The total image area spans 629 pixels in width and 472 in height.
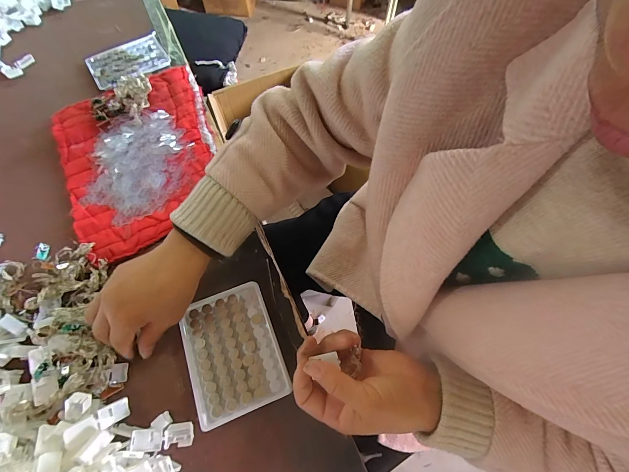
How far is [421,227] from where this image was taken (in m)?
0.214

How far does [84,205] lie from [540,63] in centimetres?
51.3

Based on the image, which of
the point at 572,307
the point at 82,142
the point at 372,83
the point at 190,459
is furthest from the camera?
the point at 82,142

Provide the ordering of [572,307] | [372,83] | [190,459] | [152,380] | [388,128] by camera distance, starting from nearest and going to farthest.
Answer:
[572,307] → [388,128] → [372,83] → [190,459] → [152,380]

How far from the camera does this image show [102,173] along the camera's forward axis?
17.12 inches

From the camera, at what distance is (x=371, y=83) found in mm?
251

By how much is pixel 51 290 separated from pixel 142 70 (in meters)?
0.399

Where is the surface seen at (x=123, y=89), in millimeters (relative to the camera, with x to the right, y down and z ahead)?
(-294, -226, 460)

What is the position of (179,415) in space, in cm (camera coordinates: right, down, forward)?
(-14.3, 19.2, 31.8)

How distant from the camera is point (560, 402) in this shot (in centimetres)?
19.4

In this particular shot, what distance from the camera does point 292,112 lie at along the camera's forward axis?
306 mm

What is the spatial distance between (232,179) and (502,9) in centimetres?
24.0

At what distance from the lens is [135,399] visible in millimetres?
323

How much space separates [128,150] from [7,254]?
20.7cm

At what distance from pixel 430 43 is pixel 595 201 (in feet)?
0.431

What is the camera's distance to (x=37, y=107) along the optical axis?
51.6 cm

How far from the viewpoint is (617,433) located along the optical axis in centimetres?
17.2

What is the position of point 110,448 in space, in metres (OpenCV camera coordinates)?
(-0.187, 0.195, 0.273)

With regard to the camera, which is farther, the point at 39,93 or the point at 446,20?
the point at 39,93

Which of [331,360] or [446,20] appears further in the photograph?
[331,360]

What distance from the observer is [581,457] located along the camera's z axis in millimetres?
244

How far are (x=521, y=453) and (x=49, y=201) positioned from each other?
0.624m
